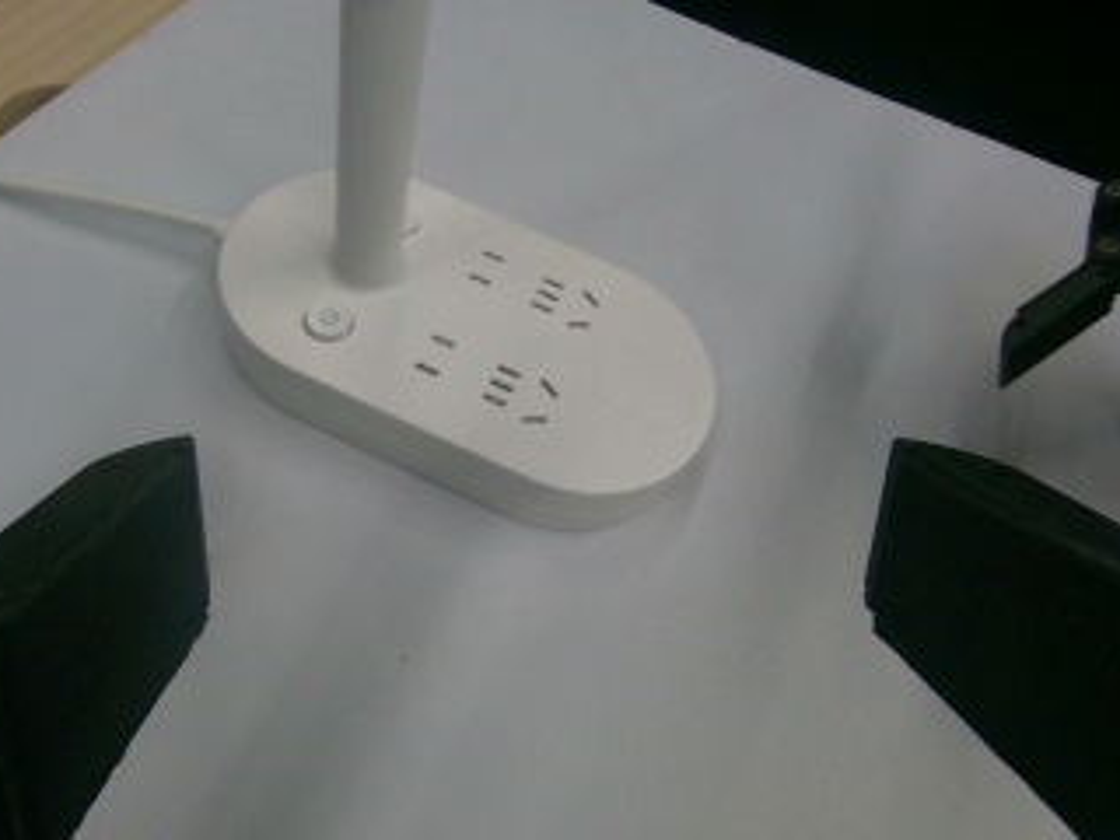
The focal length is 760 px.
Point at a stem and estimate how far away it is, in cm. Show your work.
Pixel: (372, 141)
Edges: (336, 141), (409, 144)
Apparent span = sqrt((409 - 336)^2 + (144 - 141)^2) = 73 px
Actual span ≈ 2.1 cm
Distance from the camera = focal length * actual span / apparent span = 760 * 2.1 / 73 = 21.9 cm
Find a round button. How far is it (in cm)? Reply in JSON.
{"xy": [323, 323], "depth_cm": 24.8}
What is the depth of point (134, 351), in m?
0.269
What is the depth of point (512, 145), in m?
0.354
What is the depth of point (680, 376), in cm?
26.1
